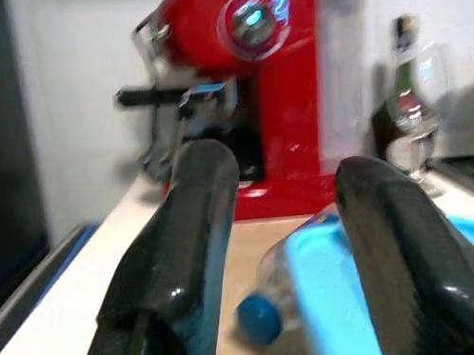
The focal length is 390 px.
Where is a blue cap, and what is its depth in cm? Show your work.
Pixel: (260, 322)
Endpoints: (242, 302), (277, 337)
Apparent size = √((277 − 242)² + (337 − 302)²) = 49 px
Real size ≈ 2.9 cm
Depth = focal length × real size ÷ apparent size = 390 × 2.9 ÷ 49 = 23.1 cm
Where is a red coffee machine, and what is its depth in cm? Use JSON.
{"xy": [270, 47], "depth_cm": 42.3}
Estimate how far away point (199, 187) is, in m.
0.075
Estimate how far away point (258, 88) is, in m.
0.449
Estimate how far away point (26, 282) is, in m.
0.477
